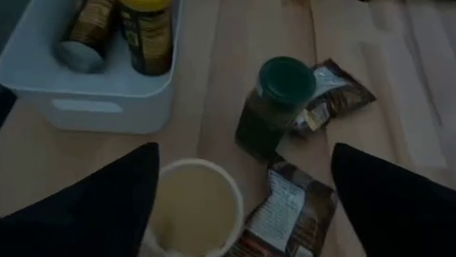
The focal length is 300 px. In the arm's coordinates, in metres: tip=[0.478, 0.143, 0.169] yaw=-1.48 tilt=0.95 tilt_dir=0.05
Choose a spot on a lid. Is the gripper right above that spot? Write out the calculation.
Lid: pixel (193, 209)
Spot straight below the gripper: (232, 205)
Offset right in the picture ≈ -0.022 m
Offset up in the picture ≈ -0.003 m
Picture right, in the arm's axes = (cos(yaw), sin(yaw)) = (cos(-1.48), sin(-1.48)) = (0.091, -0.996)
Picture up, in the arm's axes = (-sin(yaw), cos(yaw)) = (0.996, 0.091)
Move = offset right × picture right + offset up × picture up = -0.022 × (0.091, -0.996) + (-0.003) × (0.996, 0.091) = (-0.005, 0.022) m
Goal = tip + move = (0.478, 0.143) + (-0.005, 0.022) = (0.473, 0.165) m
Distance to move = √((-0.005)² + 0.022²) = 0.023 m
Lined up (within 0.02 m)? 0.023 ≥ 0.02, so no
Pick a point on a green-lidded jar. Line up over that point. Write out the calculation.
Green-lidded jar: pixel (266, 111)
Spot straight below the gripper: (232, 205)
Offset right in the picture ≈ 0.030 m
Offset up in the picture ≈ 0.079 m
Picture right, in the arm's axes = (cos(yaw), sin(yaw)) = (cos(-1.48), sin(-1.48)) = (0.091, -0.996)
Picture up, in the arm's axes = (-sin(yaw), cos(yaw)) = (0.996, 0.091)
Move = offset right × picture right + offset up × picture up = 0.030 × (0.091, -0.996) + 0.079 × (0.996, 0.091) = (0.081, -0.023) m
Goal = tip + move = (0.478, 0.143) + (0.081, -0.023) = (0.559, 0.120) m
Distance to move = √(0.081² + (-0.023)²) = 0.084 m
Lined up to begin with (within 0.02 m)? 0.084 ≥ 0.02, so no
